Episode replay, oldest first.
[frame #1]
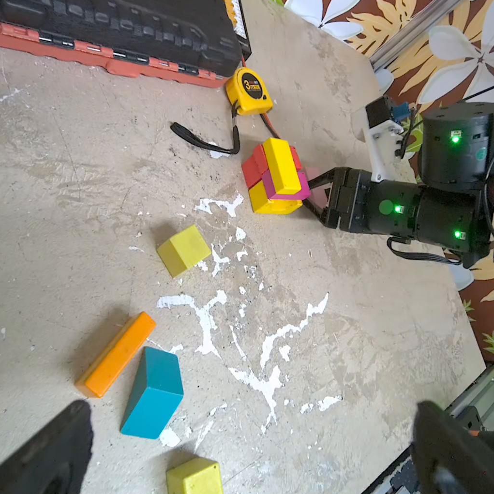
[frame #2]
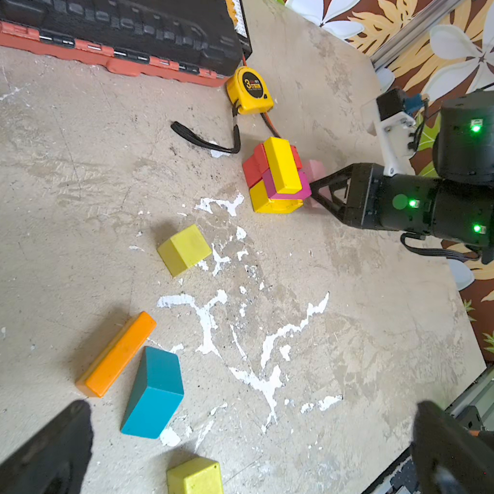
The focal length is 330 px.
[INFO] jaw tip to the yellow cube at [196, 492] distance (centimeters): 17.7
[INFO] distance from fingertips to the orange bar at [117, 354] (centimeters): 15.9
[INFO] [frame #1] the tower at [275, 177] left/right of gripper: right
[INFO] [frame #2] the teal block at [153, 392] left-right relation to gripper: left
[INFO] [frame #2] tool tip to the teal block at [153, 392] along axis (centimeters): 9.9
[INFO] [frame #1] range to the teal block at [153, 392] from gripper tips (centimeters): 16.1
